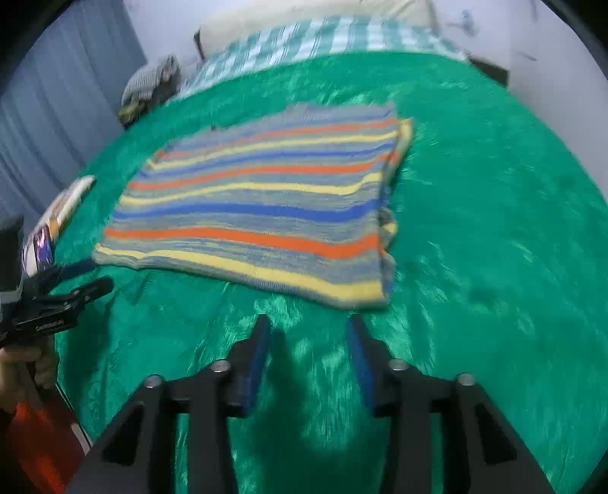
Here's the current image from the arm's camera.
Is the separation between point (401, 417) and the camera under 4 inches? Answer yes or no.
yes
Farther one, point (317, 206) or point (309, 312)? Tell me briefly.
Point (317, 206) is further away.
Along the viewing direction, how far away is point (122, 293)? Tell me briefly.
Its depth is about 7.3 inches.
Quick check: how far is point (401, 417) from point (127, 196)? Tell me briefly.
Best guess: 15.4 inches.
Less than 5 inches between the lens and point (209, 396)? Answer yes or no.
yes
